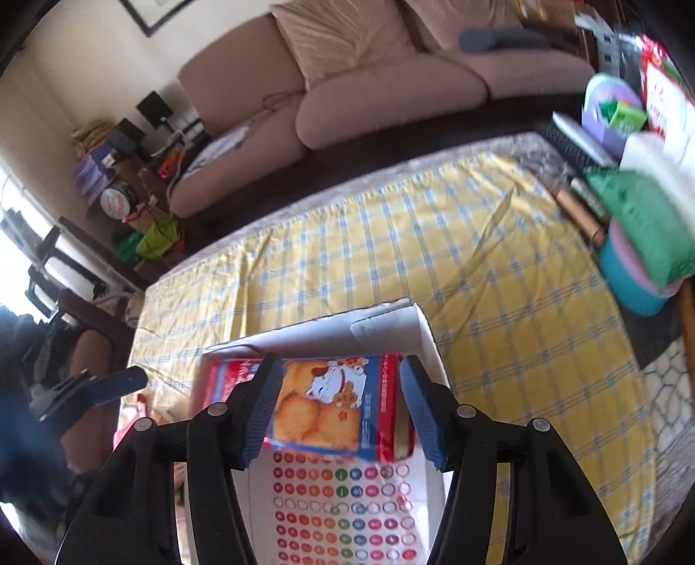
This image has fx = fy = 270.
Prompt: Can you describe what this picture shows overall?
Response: A black gripper is reaching down to a white box holding a red and blue package with a cartoon cat on it, with rows of coloured dots below. Around it is a yellow checked cloth, with more household items off to the right. A brown sofa with cushions stands in the background.

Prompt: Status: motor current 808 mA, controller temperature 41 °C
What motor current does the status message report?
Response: The reported motor current is 808 mA.

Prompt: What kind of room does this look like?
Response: It looks like a lived-in living room with a sofa.

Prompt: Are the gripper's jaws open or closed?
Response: They are open.

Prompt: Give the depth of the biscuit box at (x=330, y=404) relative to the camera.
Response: The depth is 149mm.

